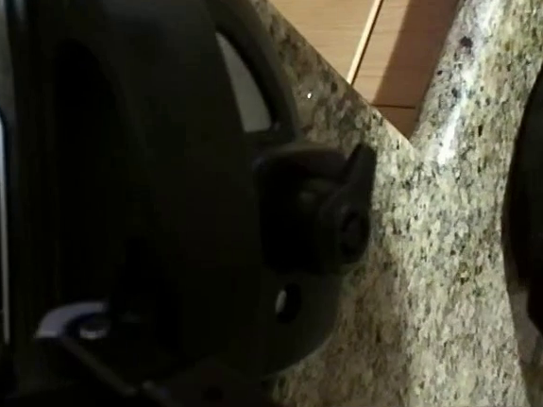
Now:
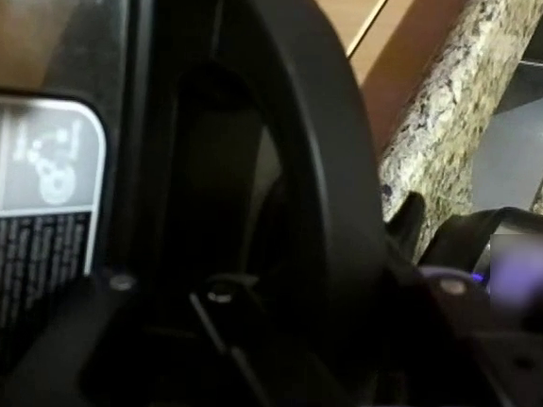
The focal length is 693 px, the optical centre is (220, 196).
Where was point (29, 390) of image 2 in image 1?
on the gripper
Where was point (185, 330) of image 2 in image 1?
on the gripper
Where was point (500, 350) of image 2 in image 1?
on the gripper
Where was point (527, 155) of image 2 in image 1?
out of view
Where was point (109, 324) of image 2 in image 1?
on the gripper
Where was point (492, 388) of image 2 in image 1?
on the gripper
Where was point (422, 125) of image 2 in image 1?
out of view
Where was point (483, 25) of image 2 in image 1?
out of view
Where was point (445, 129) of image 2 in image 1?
out of view
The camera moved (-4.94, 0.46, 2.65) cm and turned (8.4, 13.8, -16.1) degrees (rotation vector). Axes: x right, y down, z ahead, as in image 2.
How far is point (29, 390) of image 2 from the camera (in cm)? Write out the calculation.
Same point in image 1: it moves with the camera, so can't triangulate
Depth ≈ 9.9 cm
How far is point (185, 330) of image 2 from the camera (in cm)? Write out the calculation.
Same point in image 1: it moves with the camera, so can't triangulate
Depth ≈ 12.1 cm
